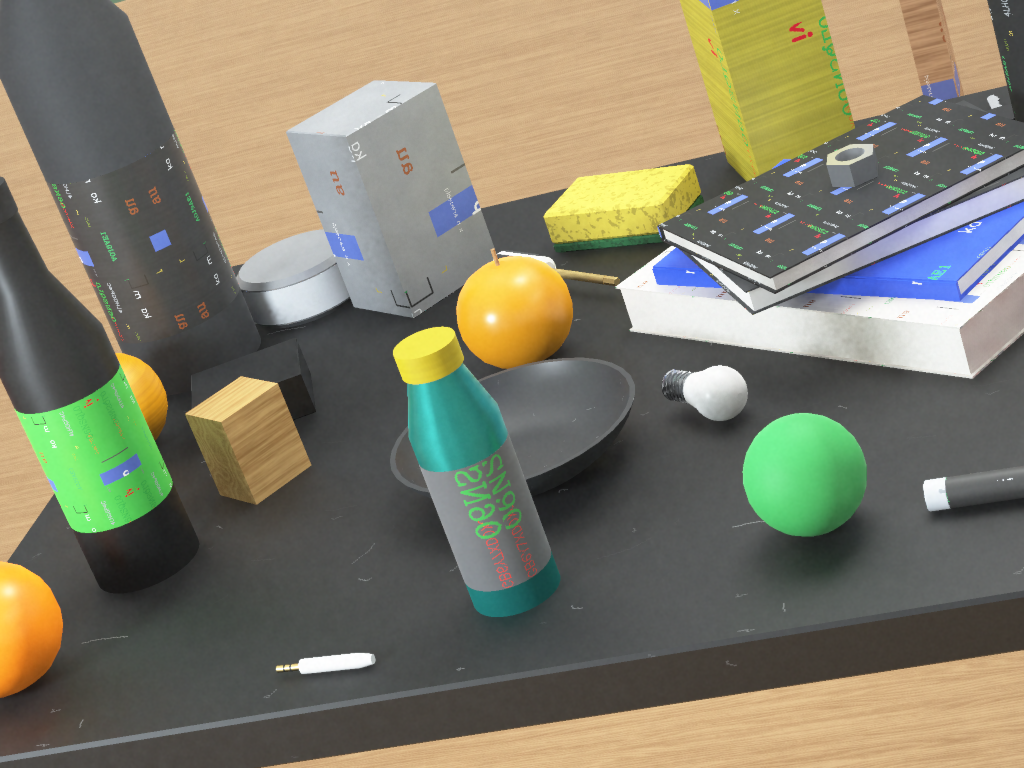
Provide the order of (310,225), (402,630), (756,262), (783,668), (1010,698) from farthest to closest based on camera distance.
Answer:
(310,225), (1010,698), (756,262), (402,630), (783,668)

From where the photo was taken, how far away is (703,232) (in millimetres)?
1173

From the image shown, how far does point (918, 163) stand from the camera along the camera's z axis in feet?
3.813

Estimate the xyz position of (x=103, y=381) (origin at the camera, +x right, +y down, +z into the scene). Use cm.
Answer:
(-21.4, -0.1, 111.6)

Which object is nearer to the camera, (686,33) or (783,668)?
(783,668)

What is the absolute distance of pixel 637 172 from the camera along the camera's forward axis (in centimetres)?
139.3

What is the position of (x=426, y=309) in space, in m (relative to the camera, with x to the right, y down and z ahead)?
(-0.055, -0.048, 1.375)

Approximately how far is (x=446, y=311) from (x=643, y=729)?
85.9 cm

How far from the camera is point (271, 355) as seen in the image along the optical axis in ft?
4.321

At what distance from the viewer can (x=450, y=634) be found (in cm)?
101.1

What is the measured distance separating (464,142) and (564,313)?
8.887 ft

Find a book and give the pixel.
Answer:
(841, 222)

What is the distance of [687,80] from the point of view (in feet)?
12.508

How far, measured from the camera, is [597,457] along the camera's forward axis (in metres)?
1.092

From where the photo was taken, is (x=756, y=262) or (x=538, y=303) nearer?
(x=756, y=262)

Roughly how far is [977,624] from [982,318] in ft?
0.716

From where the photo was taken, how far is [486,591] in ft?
3.300

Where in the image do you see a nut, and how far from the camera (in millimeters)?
[852, 165], 1156 millimeters

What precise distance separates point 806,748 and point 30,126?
40.31 inches
